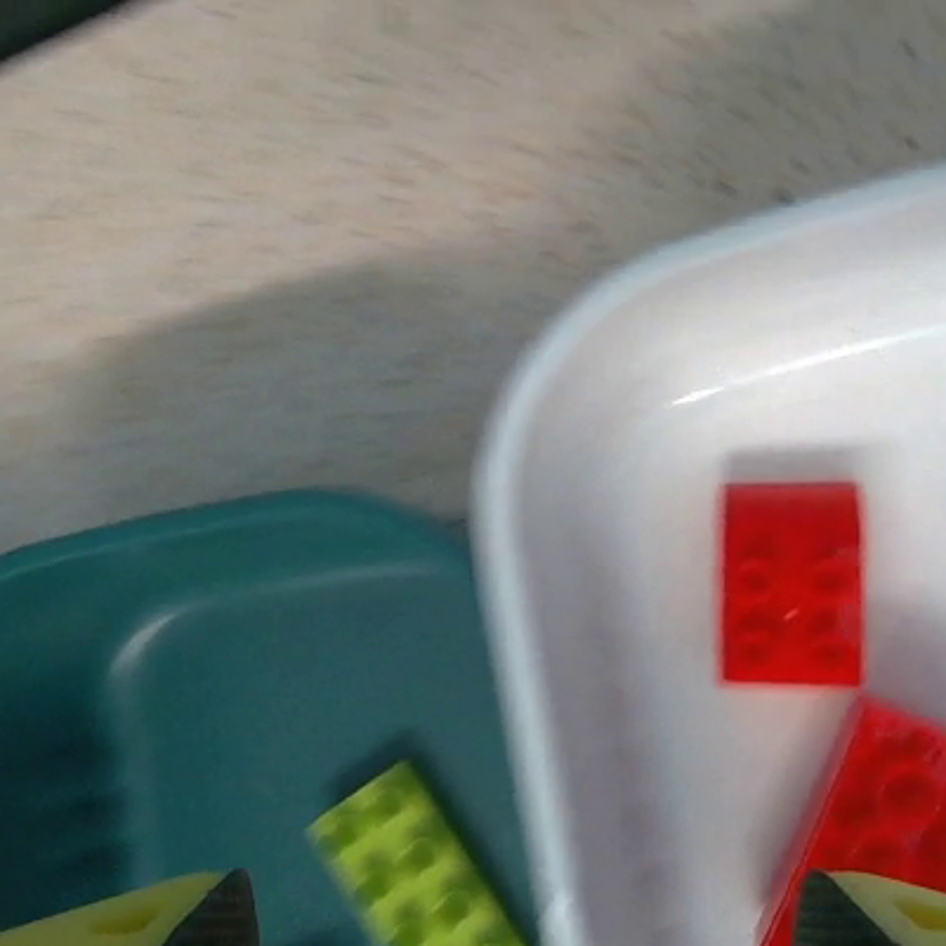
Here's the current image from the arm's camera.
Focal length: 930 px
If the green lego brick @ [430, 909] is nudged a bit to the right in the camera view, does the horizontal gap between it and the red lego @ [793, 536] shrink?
Yes

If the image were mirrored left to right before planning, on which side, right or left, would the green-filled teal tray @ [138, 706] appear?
Right

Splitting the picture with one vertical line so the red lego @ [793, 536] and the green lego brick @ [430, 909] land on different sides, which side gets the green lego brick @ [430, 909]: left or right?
Left

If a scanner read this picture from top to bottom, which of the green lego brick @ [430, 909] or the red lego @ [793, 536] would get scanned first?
The red lego

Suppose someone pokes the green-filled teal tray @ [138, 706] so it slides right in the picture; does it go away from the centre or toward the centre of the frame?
Toward the centre

